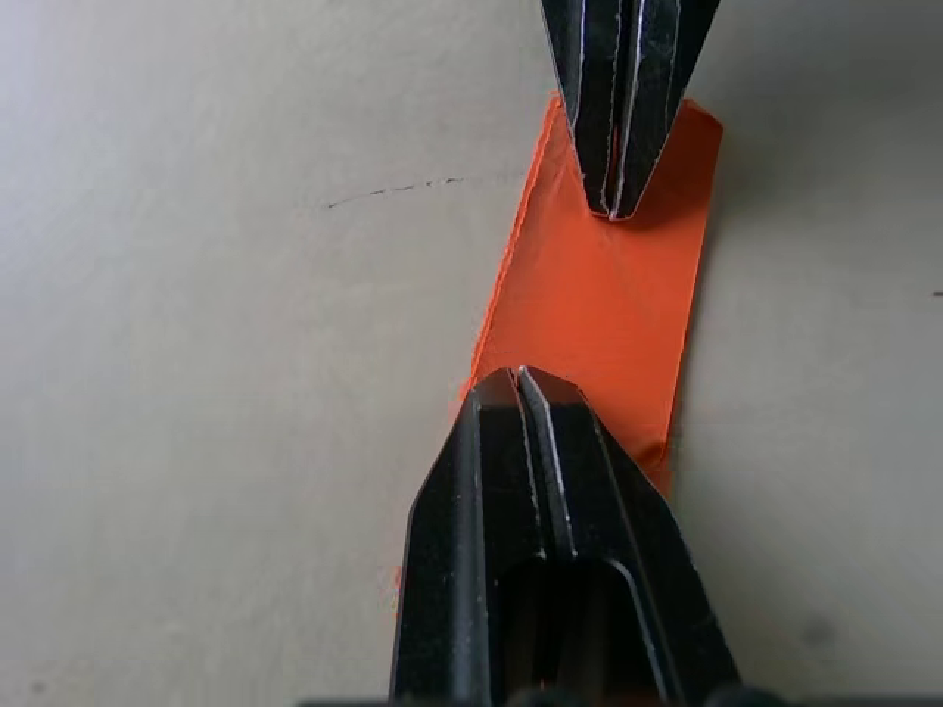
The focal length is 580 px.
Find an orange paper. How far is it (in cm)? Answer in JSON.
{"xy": [594, 293], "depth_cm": 11.1}
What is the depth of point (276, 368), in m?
0.11
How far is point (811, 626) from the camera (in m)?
0.09
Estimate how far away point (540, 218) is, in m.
0.12
